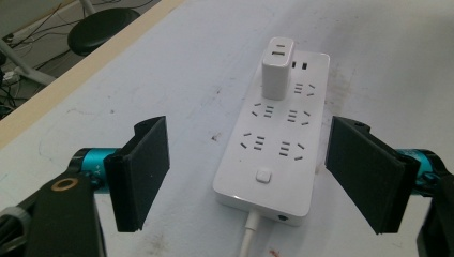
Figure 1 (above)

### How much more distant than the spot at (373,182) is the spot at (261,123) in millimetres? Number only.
166

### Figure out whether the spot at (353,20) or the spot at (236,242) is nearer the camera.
spot at (236,242)

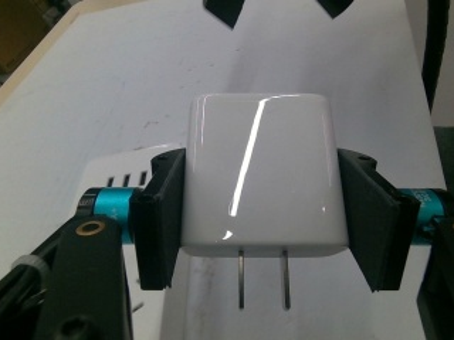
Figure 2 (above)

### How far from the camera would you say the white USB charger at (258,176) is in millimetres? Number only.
96

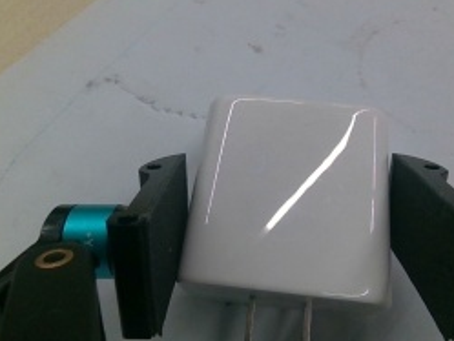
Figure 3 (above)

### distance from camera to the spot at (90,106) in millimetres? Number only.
137

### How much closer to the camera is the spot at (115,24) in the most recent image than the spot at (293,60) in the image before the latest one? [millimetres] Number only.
150

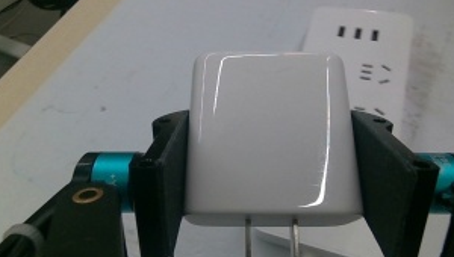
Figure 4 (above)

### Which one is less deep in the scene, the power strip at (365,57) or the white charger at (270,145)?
white charger

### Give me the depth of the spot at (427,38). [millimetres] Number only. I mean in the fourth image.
299

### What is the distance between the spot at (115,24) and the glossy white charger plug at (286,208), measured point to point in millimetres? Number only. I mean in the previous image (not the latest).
108

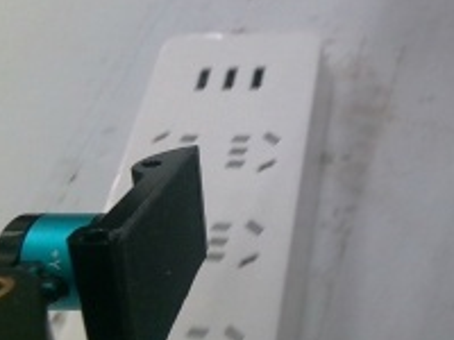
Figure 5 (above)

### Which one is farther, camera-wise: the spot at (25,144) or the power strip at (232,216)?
spot at (25,144)

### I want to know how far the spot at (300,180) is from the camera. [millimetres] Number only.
204

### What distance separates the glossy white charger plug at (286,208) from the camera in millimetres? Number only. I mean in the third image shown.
83

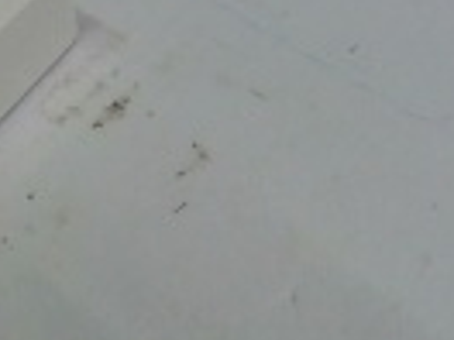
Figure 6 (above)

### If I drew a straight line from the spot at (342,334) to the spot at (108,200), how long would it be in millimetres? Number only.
77

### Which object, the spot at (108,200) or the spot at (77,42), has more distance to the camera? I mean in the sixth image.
spot at (77,42)

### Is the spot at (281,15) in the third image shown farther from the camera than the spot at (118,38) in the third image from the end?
No.

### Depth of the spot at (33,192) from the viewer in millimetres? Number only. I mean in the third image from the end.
301

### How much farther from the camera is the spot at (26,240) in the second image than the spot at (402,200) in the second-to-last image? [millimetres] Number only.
53

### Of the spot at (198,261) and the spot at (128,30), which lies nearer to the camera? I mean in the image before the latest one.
spot at (198,261)

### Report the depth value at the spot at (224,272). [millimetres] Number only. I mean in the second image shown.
198

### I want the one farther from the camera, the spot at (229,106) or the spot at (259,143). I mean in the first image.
spot at (229,106)

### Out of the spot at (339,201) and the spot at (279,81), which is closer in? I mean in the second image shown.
spot at (339,201)

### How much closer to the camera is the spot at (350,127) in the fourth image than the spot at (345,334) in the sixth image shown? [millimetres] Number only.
94

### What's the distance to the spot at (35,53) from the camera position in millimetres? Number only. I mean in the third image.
149

